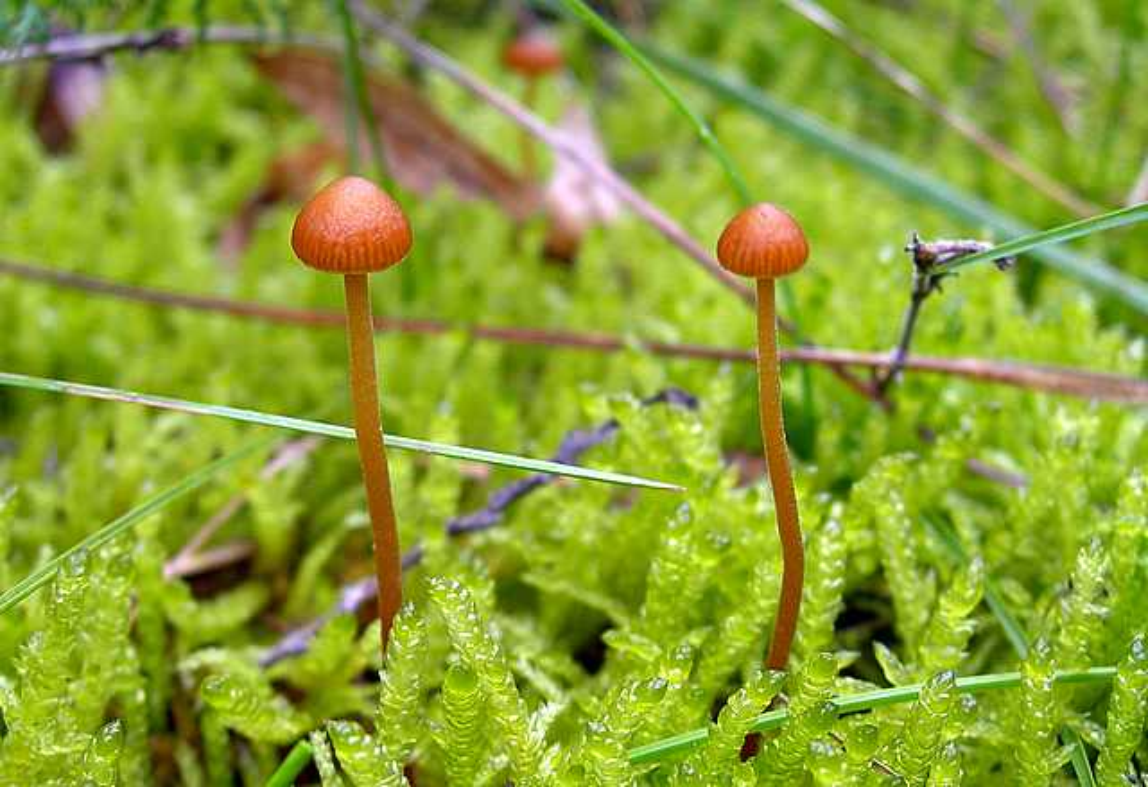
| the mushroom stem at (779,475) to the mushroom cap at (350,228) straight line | 1.6 inches |
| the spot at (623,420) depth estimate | 7.1 inches |
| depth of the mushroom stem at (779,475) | 5.7 inches |
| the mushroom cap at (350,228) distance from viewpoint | 5.3 inches |
